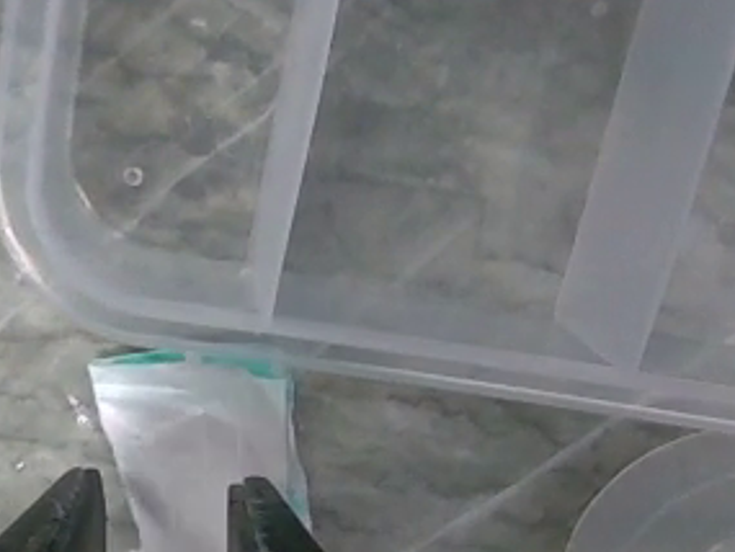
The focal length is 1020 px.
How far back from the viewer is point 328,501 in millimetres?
167

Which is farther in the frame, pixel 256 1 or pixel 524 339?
pixel 524 339

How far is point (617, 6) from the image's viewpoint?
0.155m

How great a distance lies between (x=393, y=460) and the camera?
0.167m

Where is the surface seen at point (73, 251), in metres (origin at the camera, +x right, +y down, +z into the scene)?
(-0.044, -0.004, 0.149)

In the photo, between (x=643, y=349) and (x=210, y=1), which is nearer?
(x=210, y=1)

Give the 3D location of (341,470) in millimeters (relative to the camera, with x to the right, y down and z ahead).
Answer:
(-4, 32, 166)

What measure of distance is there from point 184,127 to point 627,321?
0.250 feet

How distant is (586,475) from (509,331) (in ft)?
0.098

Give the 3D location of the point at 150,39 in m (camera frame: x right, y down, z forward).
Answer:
(-0.031, -0.033, 0.143)

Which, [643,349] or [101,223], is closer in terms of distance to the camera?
[101,223]

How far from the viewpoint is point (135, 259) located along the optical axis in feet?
0.494

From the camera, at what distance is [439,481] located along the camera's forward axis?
17.0cm

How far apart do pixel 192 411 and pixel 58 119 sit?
0.048 m

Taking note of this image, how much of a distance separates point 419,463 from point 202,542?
3.8 centimetres

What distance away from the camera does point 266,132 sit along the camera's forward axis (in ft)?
0.491

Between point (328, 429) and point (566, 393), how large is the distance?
3.9cm

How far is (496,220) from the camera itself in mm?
160

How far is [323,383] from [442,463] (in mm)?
25

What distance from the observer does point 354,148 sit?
153 mm

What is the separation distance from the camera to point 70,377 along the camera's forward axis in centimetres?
15.4
